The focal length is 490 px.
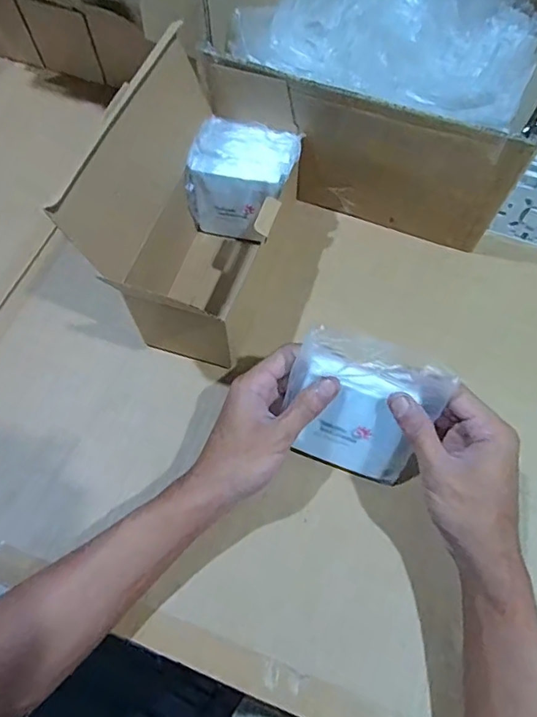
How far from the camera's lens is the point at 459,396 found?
13.87 inches

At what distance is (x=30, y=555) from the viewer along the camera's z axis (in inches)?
15.75

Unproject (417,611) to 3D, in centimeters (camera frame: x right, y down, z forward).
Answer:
(11.3, 19.0, 38.5)

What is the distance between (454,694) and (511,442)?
0.180m

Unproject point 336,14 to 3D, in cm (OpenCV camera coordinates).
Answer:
(7.5, -37.9, 51.4)

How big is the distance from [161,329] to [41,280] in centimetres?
17.3

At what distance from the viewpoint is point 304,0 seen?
0.496m

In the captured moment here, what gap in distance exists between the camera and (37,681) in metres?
0.329

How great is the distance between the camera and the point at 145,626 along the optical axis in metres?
0.378

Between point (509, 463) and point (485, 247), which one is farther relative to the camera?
point (485, 247)

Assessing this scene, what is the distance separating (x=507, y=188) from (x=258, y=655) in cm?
43.2

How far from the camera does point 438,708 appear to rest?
357 mm

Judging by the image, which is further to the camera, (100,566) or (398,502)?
(398,502)

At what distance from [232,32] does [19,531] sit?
47.7 centimetres

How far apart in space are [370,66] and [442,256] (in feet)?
0.681

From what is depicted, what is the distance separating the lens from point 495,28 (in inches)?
20.89

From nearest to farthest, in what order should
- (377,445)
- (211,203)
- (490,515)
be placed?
(490,515) < (377,445) < (211,203)

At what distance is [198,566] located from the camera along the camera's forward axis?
395 millimetres

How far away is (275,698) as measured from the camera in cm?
36.1

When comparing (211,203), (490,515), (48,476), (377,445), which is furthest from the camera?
(211,203)

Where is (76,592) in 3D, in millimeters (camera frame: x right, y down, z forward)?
(-127, 154, 335)

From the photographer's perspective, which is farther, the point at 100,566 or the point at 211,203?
the point at 211,203

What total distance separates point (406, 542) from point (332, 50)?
1.656ft
